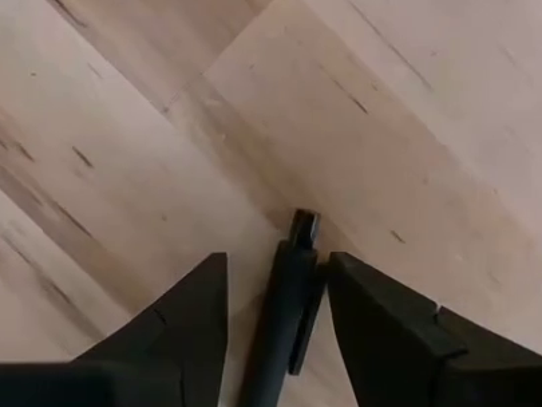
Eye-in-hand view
1. Estimate the distance from the camera to the black pen near (x=276, y=334). Tell me briefly.
10.9 cm.
2. Can you estimate how far the spot at (x=98, y=307) is from the black pen near (x=276, y=334)? Tell me briefly.
About 4.7 cm apart.
3. Measure how far the spot at (x=331, y=304) and the spot at (x=189, y=241) are from each other. Tell me briefly.
3.8 cm
4. What's the depth of the spot at (x=64, y=263) in this frame? Tell me briefly.
Around 11.0 cm.
